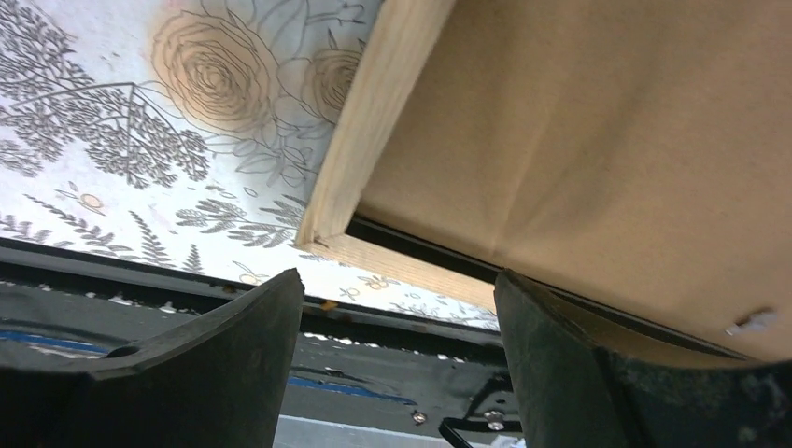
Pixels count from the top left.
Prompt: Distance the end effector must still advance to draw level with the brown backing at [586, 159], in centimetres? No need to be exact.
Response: 2 cm

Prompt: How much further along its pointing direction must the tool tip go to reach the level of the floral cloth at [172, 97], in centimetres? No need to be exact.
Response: 4 cm

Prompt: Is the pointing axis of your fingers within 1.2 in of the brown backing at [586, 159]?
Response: no

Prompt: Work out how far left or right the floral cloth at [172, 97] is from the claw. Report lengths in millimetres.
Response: left by 75 mm

